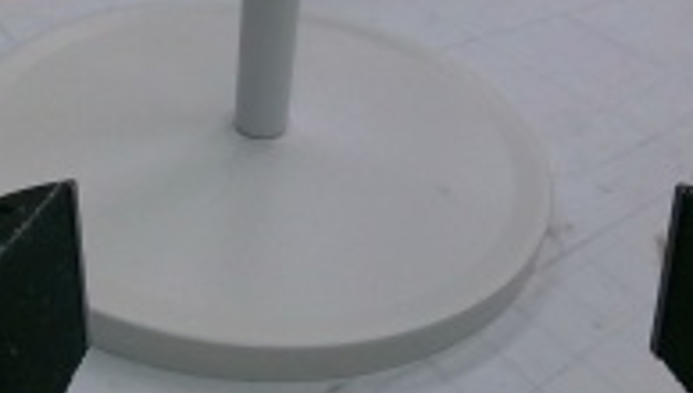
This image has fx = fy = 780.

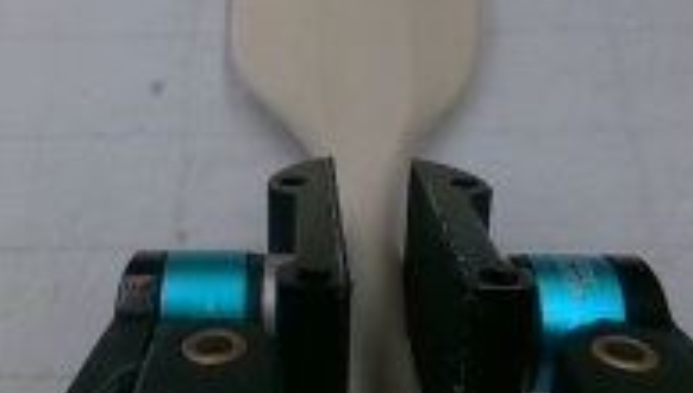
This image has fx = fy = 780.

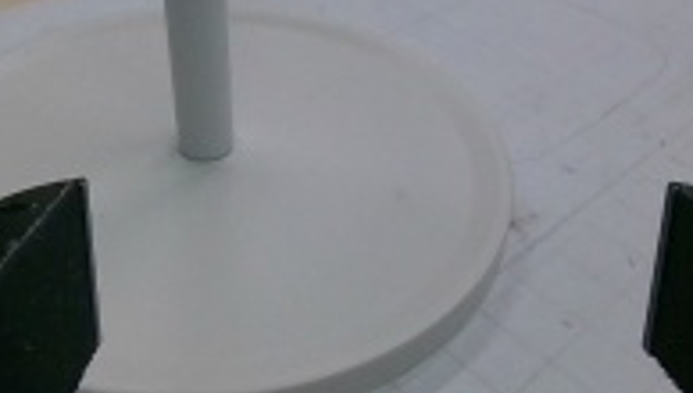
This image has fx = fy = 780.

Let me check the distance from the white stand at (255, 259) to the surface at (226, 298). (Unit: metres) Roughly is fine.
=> 0.02
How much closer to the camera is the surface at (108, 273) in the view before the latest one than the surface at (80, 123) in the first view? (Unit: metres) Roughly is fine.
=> 0.15
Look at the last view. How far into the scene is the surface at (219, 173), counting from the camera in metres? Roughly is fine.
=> 0.26
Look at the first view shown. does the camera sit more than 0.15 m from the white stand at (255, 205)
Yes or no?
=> yes
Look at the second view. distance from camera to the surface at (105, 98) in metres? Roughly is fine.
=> 0.12
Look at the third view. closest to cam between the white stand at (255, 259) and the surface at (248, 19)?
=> white stand at (255, 259)
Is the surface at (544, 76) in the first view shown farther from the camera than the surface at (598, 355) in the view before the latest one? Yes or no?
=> yes
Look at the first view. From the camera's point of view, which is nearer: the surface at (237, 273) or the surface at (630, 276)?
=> surface at (237, 273)
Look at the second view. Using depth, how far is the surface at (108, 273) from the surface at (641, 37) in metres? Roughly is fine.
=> 0.10
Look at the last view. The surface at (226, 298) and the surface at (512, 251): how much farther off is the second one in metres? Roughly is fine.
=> 0.04
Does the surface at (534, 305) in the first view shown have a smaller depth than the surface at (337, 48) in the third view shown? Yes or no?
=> yes
